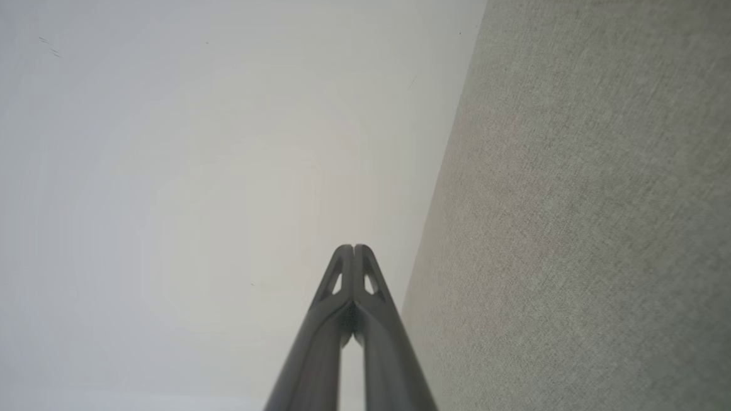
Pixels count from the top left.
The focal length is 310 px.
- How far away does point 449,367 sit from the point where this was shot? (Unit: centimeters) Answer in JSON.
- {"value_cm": 31.1}
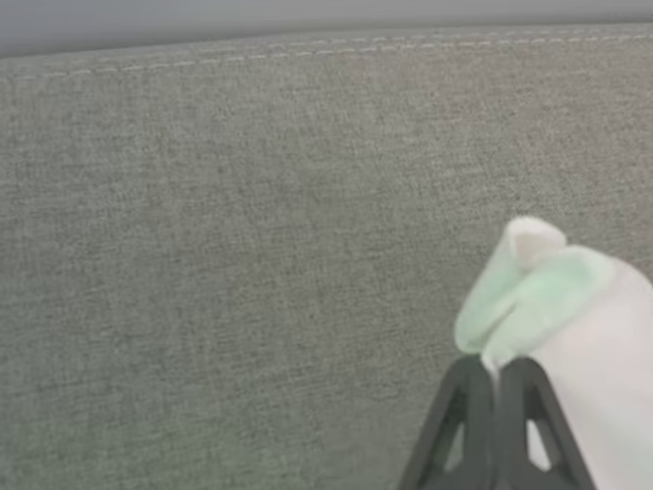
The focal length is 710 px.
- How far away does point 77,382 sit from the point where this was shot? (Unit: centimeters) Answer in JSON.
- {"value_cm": 16.8}
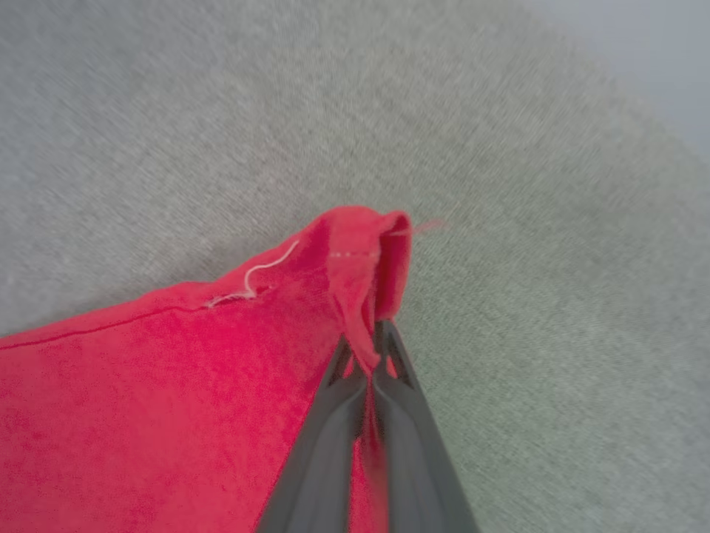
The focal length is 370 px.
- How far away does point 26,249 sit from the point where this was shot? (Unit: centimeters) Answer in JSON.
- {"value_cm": 14.0}
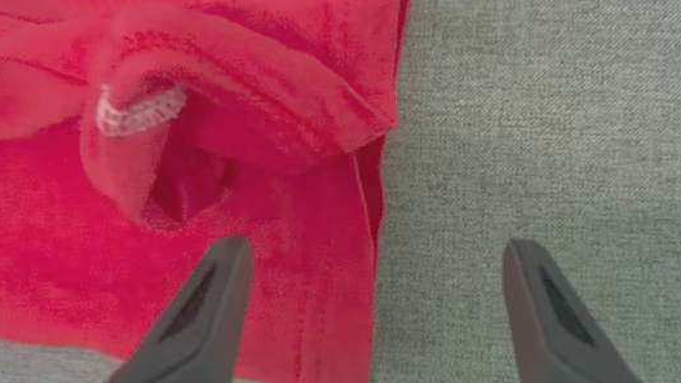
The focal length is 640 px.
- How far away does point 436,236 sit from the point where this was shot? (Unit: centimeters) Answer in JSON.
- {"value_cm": 16.5}
